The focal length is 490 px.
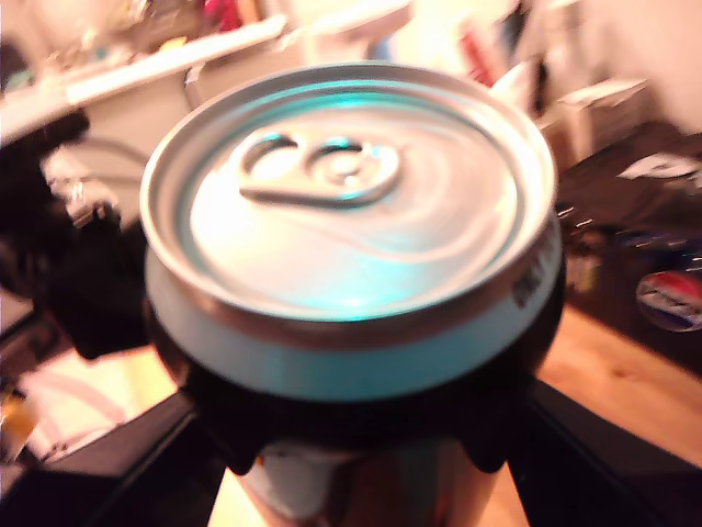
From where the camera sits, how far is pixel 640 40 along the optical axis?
0.643m

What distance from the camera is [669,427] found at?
426mm

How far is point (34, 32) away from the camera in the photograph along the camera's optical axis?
2137mm

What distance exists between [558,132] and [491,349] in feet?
2.323

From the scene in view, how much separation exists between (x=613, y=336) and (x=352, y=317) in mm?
534

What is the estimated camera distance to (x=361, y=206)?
78 millimetres

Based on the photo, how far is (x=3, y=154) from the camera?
0.228 m

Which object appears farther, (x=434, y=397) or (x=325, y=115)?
(x=325, y=115)

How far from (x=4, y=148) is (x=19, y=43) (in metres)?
2.476

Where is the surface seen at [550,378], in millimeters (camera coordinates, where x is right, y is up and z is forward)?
(190, -111, 496)

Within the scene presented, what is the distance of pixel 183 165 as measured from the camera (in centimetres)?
8.4

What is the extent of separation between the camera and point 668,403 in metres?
0.445

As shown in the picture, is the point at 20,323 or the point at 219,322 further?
the point at 20,323

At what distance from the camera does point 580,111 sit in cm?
65.2

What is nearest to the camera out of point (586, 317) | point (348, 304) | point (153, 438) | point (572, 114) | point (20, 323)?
point (348, 304)

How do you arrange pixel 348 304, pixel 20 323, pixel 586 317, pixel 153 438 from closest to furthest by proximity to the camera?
pixel 348 304, pixel 153 438, pixel 20 323, pixel 586 317

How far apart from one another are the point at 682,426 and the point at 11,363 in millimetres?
487

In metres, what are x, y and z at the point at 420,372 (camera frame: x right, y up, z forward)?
(0.008, -0.014, 0.067)

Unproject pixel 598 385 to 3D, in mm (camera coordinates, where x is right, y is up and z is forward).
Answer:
(229, -114, 476)

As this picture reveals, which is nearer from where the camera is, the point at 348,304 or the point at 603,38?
the point at 348,304

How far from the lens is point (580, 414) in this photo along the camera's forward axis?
9.7cm

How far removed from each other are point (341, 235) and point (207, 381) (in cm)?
2.9
